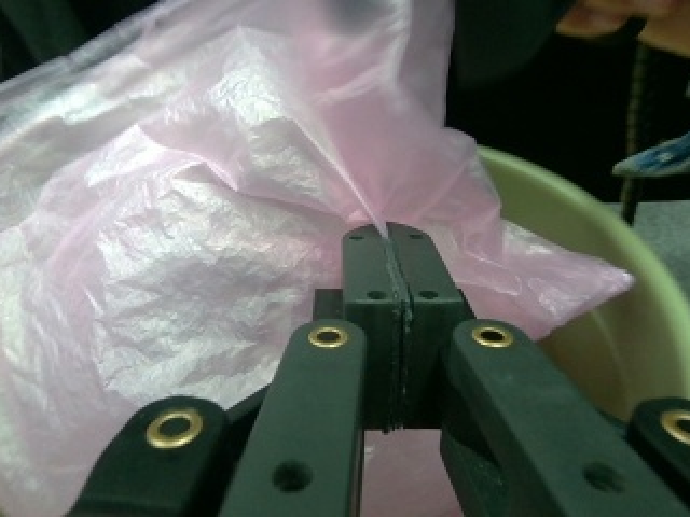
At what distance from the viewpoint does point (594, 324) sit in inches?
6.58

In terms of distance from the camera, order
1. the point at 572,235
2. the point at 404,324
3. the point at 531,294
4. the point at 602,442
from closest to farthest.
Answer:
the point at 602,442 → the point at 404,324 → the point at 531,294 → the point at 572,235

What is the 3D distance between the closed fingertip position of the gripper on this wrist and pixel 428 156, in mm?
49

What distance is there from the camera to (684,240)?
49.64 inches

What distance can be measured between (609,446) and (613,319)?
0.391 feet

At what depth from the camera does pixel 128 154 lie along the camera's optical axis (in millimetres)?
171

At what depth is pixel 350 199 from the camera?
0.463 ft

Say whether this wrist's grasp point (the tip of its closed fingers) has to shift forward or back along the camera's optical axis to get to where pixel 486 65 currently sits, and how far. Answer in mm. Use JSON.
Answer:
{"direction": "back", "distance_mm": 34}

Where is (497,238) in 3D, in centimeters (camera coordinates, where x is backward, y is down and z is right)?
(-14.2, -0.6, 4.6)

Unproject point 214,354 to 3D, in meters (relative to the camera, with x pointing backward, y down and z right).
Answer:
(-0.140, 0.029, -0.039)

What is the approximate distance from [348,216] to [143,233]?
0.223 ft

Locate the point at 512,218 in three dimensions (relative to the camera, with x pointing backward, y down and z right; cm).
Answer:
(-19.9, -1.7, 7.1)

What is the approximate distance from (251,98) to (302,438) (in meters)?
0.132

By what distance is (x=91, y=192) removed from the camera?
167 mm

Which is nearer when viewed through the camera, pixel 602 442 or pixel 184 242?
pixel 602 442

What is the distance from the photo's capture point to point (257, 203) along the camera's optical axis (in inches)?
5.97

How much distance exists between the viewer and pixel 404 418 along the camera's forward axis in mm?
85

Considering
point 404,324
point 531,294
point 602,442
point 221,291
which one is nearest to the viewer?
point 602,442

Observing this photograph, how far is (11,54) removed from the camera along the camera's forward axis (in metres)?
1.636

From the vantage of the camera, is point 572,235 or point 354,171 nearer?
point 354,171

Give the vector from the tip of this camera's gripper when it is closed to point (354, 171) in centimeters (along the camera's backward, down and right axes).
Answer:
(-2.8, -3.4, -0.7)

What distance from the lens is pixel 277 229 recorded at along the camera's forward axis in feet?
0.485

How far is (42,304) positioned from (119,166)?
5.4 centimetres

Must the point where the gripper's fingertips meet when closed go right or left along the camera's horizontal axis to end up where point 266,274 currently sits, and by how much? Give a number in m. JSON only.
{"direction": "left", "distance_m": 0.034}

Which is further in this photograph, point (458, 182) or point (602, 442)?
point (458, 182)

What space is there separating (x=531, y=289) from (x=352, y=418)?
8.6 cm

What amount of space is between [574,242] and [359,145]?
0.297ft
